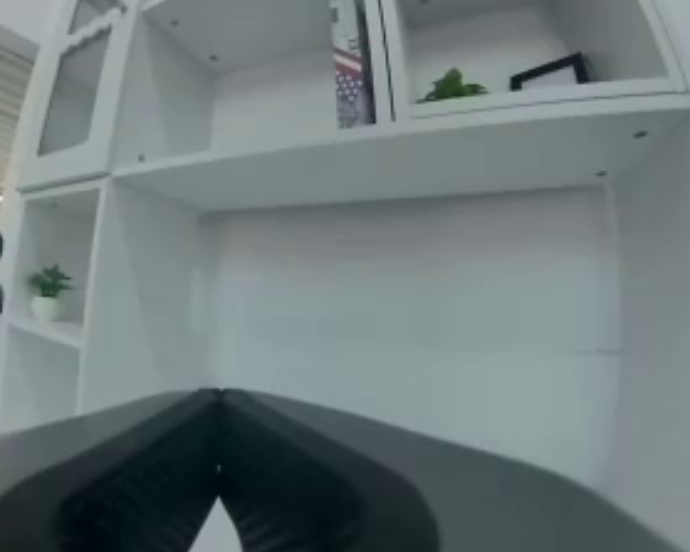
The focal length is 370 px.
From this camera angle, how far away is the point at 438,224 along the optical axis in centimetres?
58.3

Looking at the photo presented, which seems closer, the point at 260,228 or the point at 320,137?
the point at 320,137

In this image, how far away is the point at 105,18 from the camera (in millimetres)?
475

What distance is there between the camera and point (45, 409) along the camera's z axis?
588 millimetres

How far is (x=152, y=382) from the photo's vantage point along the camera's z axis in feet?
1.861

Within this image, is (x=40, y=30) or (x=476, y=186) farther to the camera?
(x=40, y=30)

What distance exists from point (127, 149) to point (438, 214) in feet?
1.616

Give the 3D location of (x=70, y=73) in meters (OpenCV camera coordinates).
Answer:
(-0.501, -0.379, 0.503)

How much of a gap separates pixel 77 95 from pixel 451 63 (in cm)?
65.1

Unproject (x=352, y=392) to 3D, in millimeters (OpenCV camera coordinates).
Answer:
(16, 184, 608)

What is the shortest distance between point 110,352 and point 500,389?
22.22 inches

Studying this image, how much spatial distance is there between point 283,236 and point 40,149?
0.495m

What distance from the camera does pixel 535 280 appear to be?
54.2 centimetres

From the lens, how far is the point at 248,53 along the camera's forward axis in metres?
0.628

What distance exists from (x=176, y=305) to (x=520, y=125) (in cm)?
57.4

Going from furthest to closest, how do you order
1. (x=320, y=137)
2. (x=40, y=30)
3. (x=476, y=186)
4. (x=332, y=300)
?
(x=40, y=30), (x=332, y=300), (x=476, y=186), (x=320, y=137)

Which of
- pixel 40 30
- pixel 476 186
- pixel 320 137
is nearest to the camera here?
pixel 320 137

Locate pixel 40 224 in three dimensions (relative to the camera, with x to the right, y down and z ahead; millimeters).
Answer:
(-570, -82, 548)

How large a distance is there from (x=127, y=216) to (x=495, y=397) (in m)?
0.602

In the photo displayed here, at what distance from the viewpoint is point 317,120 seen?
62.2 centimetres

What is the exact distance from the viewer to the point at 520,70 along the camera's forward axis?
53.3 cm

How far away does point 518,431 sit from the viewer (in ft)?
1.757

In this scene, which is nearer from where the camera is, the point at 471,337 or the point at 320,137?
the point at 320,137
